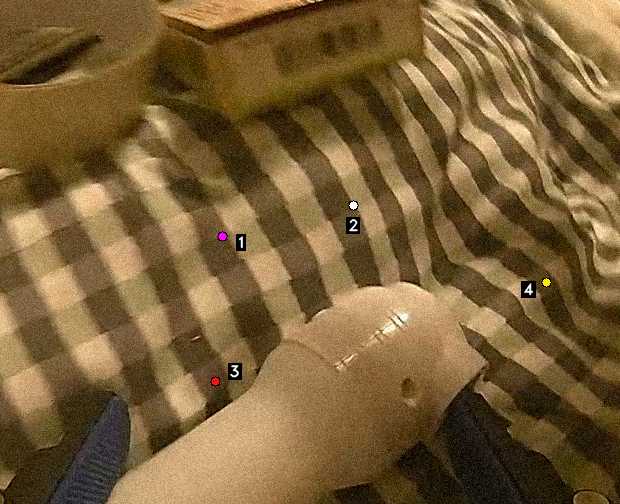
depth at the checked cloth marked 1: 5 in
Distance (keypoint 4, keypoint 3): 5 in
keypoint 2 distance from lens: 6 in
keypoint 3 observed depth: 5 in
